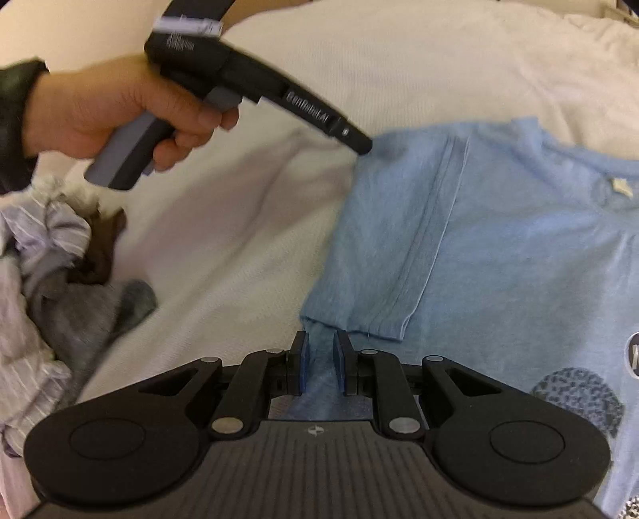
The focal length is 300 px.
Which one is closer to the lens, the surface at column 288, row 268 or the surface at column 473, row 361, in this image?
Answer:
the surface at column 473, row 361
Could you estimate how far the surface at column 476, row 209 is from the camera? Don't use digits.
Answer:
fifteen centimetres
Measure the straight-line distance from the surface at column 193, row 157 to the surface at column 145, row 460. Don't use digits.
Answer:
thirty-two centimetres
Would you say the surface at column 468, row 108 is behind the surface at column 193, row 157, depth-wise, from the camera's view? (yes/no)
Answer:
no
What's the distance from my viewpoint to the surface at column 145, row 460? Don't use digits.
Answer:
four centimetres
What distance separates the surface at column 165, row 189 from the camera? Don't use digits.
Answer:
twenty-eight centimetres
